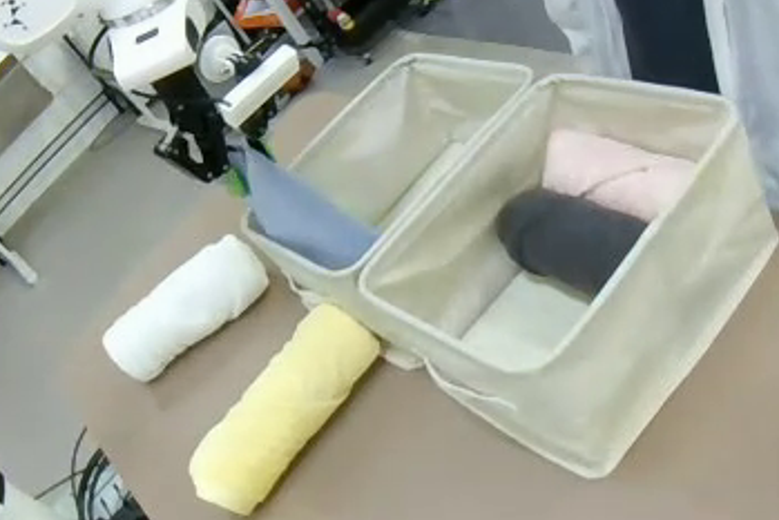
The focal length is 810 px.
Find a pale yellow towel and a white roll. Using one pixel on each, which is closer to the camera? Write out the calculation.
Pale yellow towel: at (253, 447), depth ≈ 72.9 cm
White roll: at (222, 280), depth ≈ 92.1 cm
Depths: 72.9 < 92.1
Closer: pale yellow towel
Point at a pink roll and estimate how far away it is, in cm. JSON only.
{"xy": [639, 184], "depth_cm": 66.8}
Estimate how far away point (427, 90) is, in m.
0.886
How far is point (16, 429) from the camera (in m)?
2.772
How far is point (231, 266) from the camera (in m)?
0.921
